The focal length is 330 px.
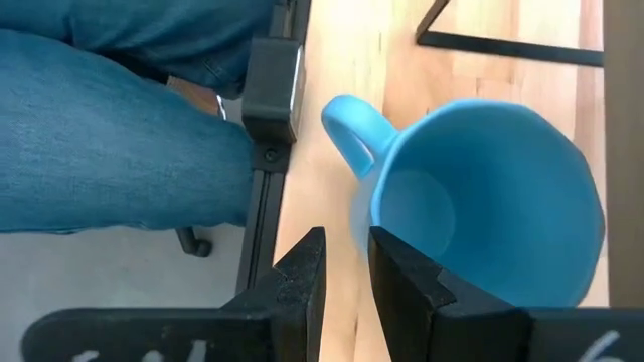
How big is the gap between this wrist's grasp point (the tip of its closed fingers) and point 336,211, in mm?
90

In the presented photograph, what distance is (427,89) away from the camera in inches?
8.32

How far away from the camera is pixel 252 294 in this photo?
6.4cm

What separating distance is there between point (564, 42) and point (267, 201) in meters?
0.229

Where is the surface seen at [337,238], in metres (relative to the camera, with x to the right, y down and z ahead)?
(0.011, 0.034, 0.198)

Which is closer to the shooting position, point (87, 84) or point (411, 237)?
point (411, 237)

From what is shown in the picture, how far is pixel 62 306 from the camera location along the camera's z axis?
34.19 inches

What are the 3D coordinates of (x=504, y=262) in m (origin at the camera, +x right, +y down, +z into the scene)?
(0.079, 0.034, 0.138)

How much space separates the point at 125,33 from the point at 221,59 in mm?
111

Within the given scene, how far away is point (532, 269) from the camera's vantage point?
0.410 ft

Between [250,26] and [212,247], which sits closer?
[250,26]

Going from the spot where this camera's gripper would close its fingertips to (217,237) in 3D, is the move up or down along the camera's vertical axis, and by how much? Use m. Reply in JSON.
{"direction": "down", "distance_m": 0.133}

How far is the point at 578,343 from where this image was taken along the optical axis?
36 millimetres

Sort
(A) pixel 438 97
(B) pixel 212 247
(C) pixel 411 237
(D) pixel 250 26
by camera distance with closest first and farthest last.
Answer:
(C) pixel 411 237 < (A) pixel 438 97 < (D) pixel 250 26 < (B) pixel 212 247

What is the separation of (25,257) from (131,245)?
10.96 inches

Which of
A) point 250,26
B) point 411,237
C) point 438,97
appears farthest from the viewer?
point 250,26

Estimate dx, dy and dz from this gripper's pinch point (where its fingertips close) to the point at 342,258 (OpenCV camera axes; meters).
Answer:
(0.004, 0.027, 0.088)

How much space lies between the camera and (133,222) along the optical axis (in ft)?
1.065

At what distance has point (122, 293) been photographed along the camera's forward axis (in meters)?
0.882

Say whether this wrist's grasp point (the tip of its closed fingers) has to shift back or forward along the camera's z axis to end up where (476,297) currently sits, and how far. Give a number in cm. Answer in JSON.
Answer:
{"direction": "back", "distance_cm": 4.7}

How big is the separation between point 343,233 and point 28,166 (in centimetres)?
27.2

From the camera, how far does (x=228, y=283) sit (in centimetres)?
89.9

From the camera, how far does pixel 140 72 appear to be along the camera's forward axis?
0.407m

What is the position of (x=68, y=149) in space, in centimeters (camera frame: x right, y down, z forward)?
(-21.7, -2.9, 28.1)

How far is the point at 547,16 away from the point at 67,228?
1.447ft

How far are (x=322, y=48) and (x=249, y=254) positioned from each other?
0.136 metres

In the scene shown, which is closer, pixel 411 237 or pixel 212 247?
pixel 411 237
